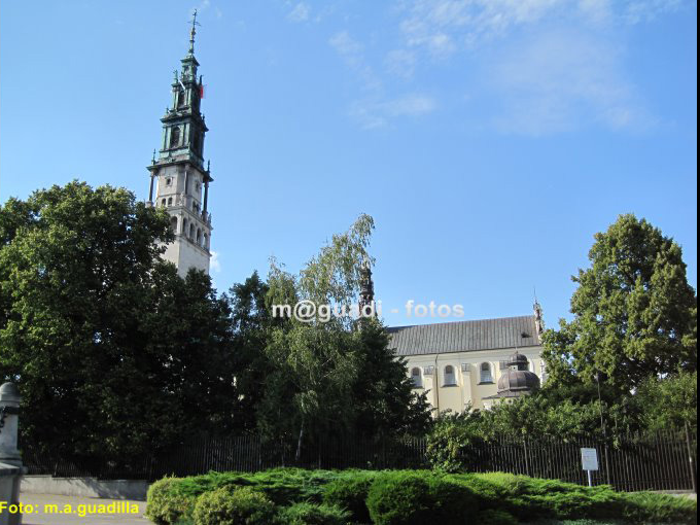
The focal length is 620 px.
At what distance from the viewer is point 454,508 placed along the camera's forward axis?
41.0 feet

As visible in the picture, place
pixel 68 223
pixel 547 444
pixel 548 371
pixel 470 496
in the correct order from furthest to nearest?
pixel 548 371
pixel 68 223
pixel 547 444
pixel 470 496

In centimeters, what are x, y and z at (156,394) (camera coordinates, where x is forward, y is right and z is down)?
(2285, -717, 492)

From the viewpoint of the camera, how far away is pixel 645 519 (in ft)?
44.5

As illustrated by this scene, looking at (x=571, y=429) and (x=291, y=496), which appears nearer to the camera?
(x=291, y=496)

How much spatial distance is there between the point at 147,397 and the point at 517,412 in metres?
15.4

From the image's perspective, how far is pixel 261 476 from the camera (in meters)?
14.2

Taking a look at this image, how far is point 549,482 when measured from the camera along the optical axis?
1509 cm

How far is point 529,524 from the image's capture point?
557 inches

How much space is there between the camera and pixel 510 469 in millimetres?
20386

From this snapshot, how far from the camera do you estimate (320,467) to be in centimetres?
2142

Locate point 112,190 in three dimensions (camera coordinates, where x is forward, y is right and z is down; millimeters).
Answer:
(26386, -10187, -3069)

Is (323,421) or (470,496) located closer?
(470,496)

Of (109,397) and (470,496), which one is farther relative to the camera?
(109,397)

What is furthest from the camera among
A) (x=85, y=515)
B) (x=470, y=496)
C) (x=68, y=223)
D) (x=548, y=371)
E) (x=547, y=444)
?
(x=548, y=371)

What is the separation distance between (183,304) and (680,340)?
78.8 ft

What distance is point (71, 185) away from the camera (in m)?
26.2

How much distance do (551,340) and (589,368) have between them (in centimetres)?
294

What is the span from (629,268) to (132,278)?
2571 centimetres

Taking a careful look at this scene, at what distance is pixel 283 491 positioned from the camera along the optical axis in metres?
13.8

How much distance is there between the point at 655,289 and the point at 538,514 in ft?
68.3

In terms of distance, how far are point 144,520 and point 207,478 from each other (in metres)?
2.28

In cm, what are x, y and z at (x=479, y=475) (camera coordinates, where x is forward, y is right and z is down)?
(1567, 328, 540)
